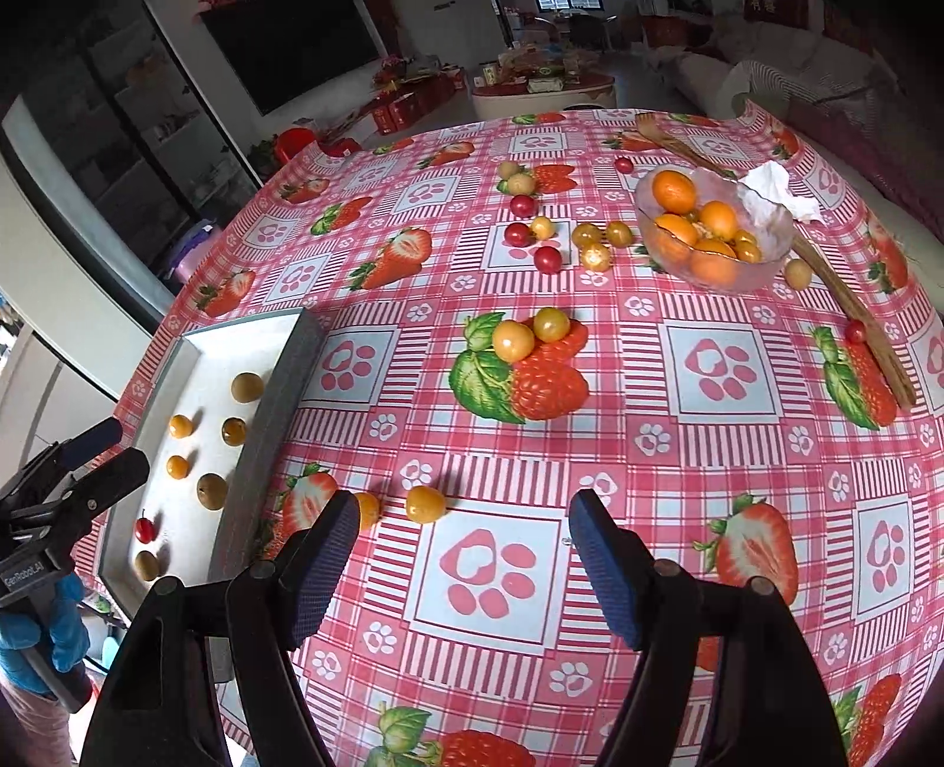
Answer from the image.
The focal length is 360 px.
**Question:** width of the yellow berry?
A. 49 mm
B. 20 mm
C. 77 mm
D. 31 mm
**Answer:** B.

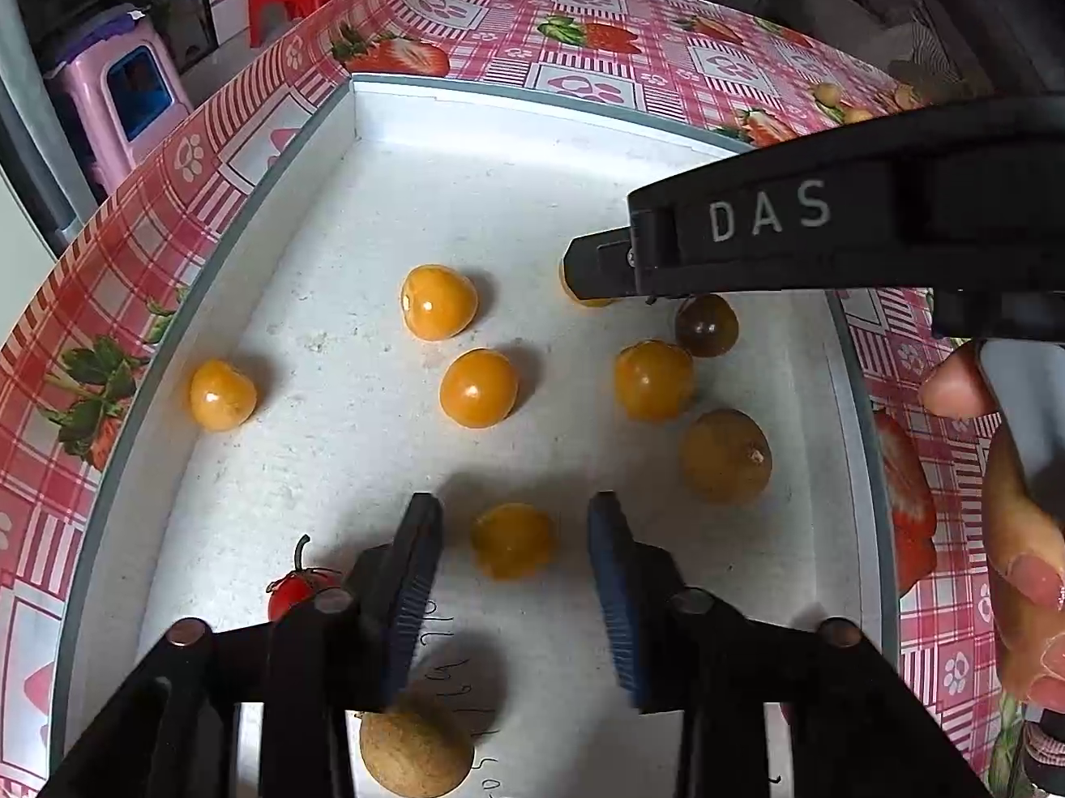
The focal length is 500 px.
**Question:** width of the orange berry?
**Answer:** 20 mm

